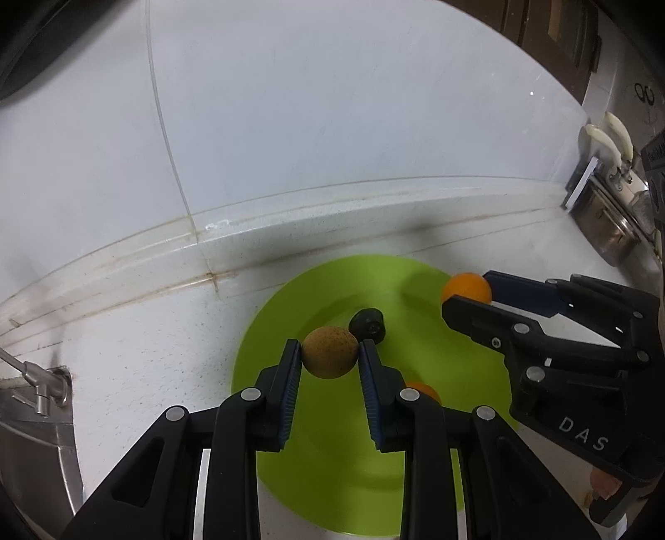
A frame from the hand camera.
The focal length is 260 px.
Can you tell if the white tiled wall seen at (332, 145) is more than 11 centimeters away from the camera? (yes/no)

yes

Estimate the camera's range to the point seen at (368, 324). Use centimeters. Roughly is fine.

around 17 centimeters

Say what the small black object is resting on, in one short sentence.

The small black object is resting on the green plate.

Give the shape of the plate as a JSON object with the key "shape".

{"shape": "round"}

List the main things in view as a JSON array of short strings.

["green plate", "round brown object", "small black object", "orange objects", "black grippers", "faucet", "sink", "metal pot", "white tiled wall", "white countertop"]

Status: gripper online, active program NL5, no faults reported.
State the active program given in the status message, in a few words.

Program NL5

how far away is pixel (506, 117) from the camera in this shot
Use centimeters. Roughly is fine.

around 19 centimeters

